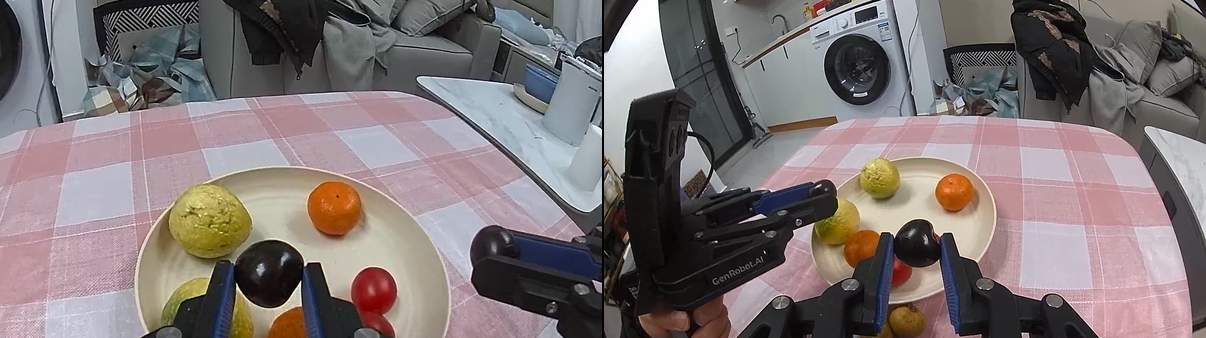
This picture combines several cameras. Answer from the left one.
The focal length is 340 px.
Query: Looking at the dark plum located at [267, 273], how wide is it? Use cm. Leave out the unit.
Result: 2.3
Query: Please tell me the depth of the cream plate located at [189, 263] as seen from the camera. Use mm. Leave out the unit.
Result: 219
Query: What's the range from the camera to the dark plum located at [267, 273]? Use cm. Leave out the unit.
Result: 11.5
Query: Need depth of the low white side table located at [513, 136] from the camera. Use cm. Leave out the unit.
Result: 63.0
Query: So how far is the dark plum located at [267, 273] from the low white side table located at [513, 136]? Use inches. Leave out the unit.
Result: 30.8
